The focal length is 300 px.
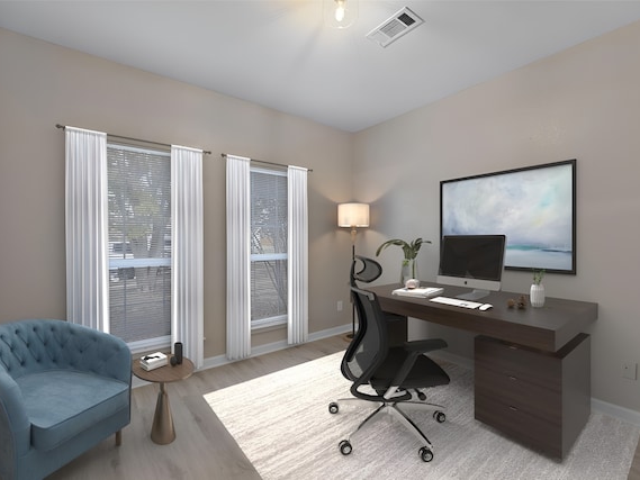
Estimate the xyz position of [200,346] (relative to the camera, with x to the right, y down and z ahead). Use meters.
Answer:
(-1.18, 1.06, 3.07)

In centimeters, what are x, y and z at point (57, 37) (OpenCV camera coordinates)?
(-198, -154, 240)

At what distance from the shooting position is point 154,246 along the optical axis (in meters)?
2.94

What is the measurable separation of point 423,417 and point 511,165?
2.28 meters

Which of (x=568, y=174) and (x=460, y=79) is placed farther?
(x=460, y=79)

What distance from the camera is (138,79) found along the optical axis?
9.26 ft

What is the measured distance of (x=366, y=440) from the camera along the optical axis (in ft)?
6.55

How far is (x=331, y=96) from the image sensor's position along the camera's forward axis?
3277 millimetres

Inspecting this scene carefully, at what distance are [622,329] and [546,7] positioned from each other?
232 centimetres

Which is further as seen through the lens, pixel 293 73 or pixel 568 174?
pixel 293 73

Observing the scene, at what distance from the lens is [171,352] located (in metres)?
3.01

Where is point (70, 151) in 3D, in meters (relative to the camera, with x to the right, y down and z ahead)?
(-1.96, -0.70, 2.48)

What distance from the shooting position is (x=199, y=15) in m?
2.11

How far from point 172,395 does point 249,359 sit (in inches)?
35.5

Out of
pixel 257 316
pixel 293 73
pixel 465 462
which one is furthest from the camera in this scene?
pixel 257 316

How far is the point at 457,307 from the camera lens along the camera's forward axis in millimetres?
2102

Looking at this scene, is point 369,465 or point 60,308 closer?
point 369,465

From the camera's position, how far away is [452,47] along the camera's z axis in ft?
7.82

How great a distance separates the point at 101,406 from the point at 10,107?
7.36 ft

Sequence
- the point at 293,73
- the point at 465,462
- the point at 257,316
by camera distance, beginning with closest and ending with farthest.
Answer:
the point at 465,462, the point at 293,73, the point at 257,316

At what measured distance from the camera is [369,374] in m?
1.78

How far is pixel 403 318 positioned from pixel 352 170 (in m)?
2.30

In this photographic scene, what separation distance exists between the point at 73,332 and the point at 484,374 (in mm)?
2860
